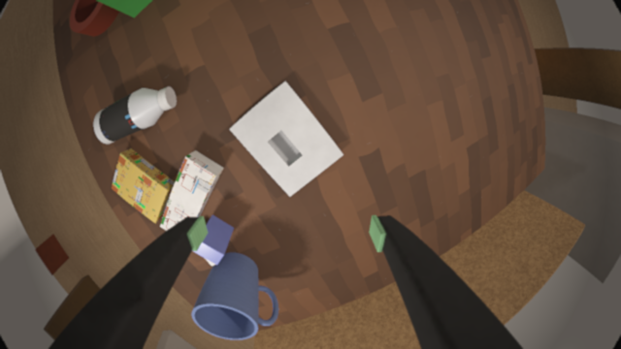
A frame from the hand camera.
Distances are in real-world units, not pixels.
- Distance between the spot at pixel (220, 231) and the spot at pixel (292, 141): 7 inches
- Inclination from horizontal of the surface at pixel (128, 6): 90 deg
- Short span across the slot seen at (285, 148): 1 inch
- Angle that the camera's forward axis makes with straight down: 19 deg
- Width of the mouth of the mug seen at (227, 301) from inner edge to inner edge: 4 inches
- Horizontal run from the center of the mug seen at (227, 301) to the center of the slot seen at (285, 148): 10 inches
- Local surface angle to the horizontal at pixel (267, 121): 0 deg
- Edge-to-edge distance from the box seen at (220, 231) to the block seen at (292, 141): 4 inches
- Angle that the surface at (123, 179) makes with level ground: 0 deg
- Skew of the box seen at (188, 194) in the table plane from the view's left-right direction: 56 deg
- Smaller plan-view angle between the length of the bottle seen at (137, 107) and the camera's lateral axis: 10 deg
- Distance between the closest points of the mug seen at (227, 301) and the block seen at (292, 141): 6 inches
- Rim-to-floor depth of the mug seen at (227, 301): 5 inches
